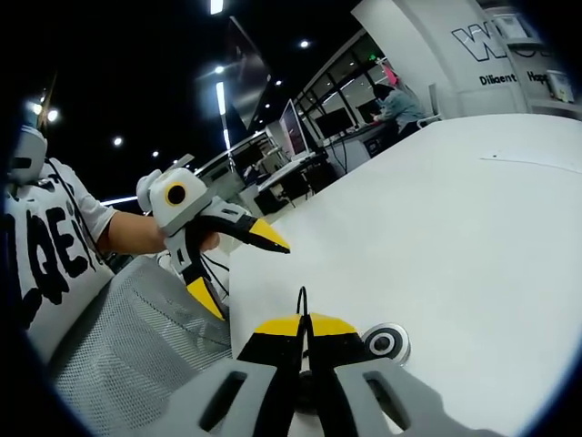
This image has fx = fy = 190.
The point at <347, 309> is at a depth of 7.2 inches.
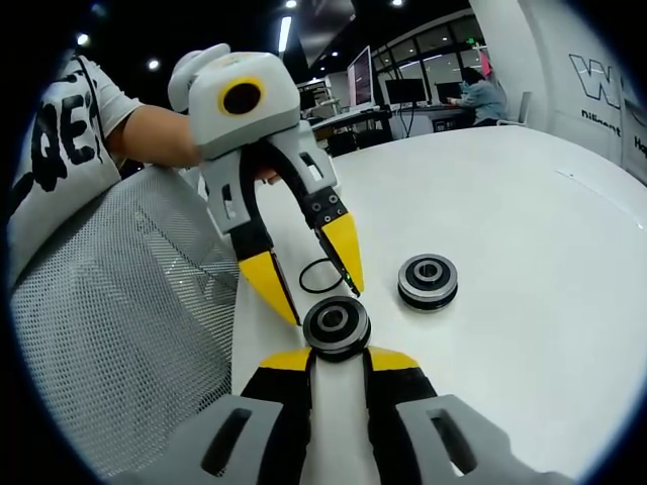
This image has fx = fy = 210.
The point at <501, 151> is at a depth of 13.6 inches.
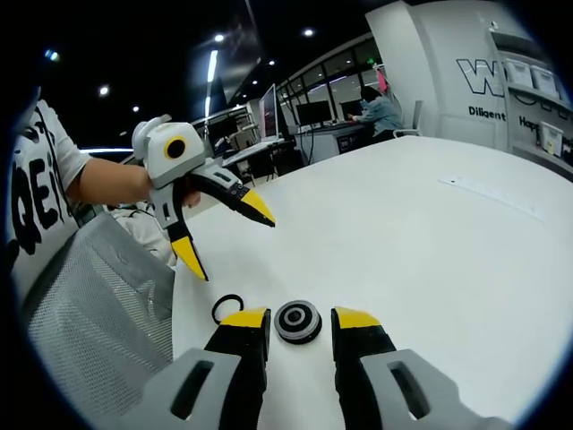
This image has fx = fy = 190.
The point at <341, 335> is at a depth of 2.8 inches.
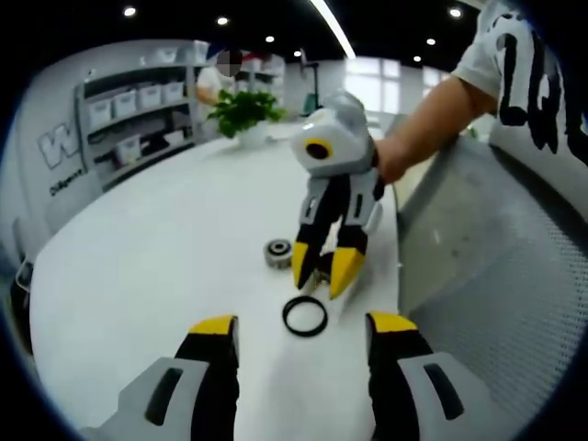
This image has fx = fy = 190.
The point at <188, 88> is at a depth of 65.1 inches.
